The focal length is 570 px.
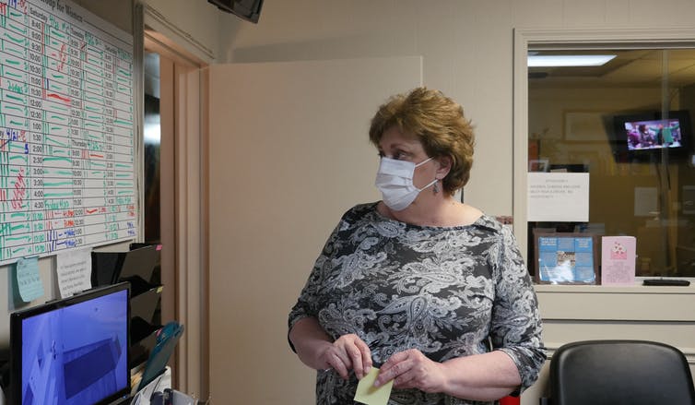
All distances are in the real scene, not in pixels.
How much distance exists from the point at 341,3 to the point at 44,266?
6.45 ft

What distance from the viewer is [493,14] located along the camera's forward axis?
2832 millimetres

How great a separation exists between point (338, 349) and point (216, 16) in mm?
2157

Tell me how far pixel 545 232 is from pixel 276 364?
4.91 ft

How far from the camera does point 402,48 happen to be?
287 centimetres

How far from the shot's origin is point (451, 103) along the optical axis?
152 cm

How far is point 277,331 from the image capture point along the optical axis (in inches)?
109

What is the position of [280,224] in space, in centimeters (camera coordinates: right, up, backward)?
(-32, -11, -276)

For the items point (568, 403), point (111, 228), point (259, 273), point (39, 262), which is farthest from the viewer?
point (259, 273)

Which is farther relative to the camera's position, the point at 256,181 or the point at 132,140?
the point at 256,181

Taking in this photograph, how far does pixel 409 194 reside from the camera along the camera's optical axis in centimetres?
150

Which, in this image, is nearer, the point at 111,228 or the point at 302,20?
the point at 111,228

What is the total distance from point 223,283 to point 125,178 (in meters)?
0.98

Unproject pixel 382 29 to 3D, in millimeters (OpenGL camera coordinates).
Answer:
(179, 876, -2885)

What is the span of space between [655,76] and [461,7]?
1.03 metres

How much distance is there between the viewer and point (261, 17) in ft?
9.61

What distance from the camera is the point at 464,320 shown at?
136cm

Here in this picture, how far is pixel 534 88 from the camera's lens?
2.90 meters

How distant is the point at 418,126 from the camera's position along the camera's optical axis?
4.86 feet

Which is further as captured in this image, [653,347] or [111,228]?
[653,347]

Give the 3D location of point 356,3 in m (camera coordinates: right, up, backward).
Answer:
(0.04, 1.01, -2.89)

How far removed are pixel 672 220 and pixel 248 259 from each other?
7.00 feet

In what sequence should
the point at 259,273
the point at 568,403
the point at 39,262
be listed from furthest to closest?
the point at 259,273, the point at 568,403, the point at 39,262
